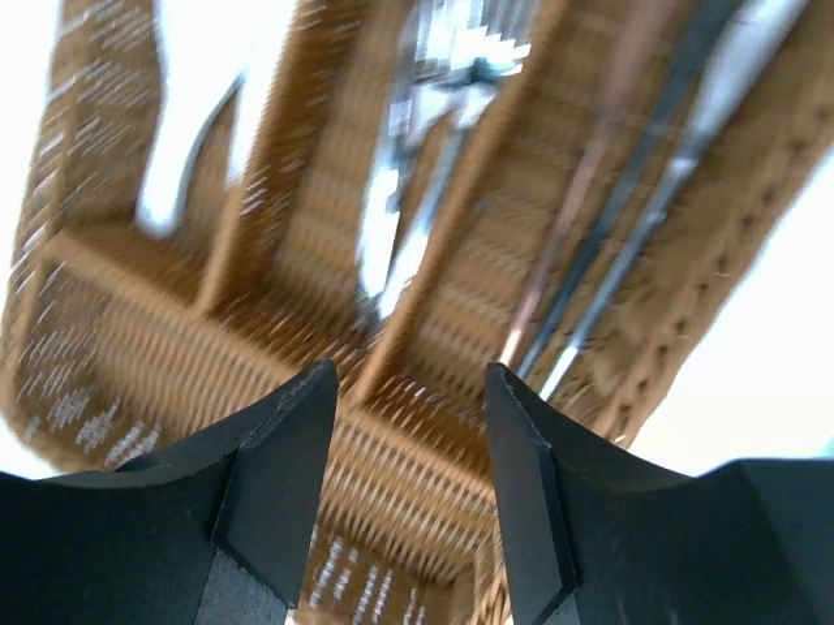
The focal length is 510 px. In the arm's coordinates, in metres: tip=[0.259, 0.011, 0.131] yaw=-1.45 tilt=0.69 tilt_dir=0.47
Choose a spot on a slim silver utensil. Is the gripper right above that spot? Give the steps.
Slim silver utensil: at (753, 35)
Where the gripper would land: (480, 297)
Error right in the image ~ 0.108 m
Error up in the image ~ 0.113 m
Image right, in the arm's axes = (cos(yaw), sin(yaw)) = (cos(-1.45), sin(-1.45)) = (0.121, -0.993)
Image up, in the arm's axes = (-sin(yaw), cos(yaw)) = (0.993, 0.121)
Move = error right * image right + error up * image up = 0.108 * (0.121, -0.993) + 0.113 * (0.993, 0.121) = (0.125, -0.094) m
New position = tip + move = (0.259, 0.011) + (0.125, -0.094) = (0.384, -0.083) m
Distance to move = sqrt(0.125**2 + (-0.094)**2) = 0.156 m
Lined up (within 0.02 m)? 0.156 >= 0.02, so no
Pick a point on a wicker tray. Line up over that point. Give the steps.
Wicker tray: at (137, 337)
Where the gripper would land: (480, 297)
Error right in the image ~ -0.206 m
Error up in the image ~ -0.035 m
Image right, in the arm's axes = (cos(yaw), sin(yaw)) = (cos(-1.45), sin(-1.45)) = (0.121, -0.993)
Image up, in the arm's axes = (-sin(yaw), cos(yaw)) = (0.993, 0.121)
Move = error right * image right + error up * image up = -0.206 * (0.121, -0.993) + (-0.035) * (0.993, 0.121) = (-0.060, 0.200) m
New position = tip + move = (0.259, 0.011) + (-0.060, 0.200) = (0.199, 0.211) m
Distance to move = sqrt((-0.060)**2 + 0.200**2) = 0.209 m
Lined up already (within 0.02 m)? 0.209 >= 0.02, so no
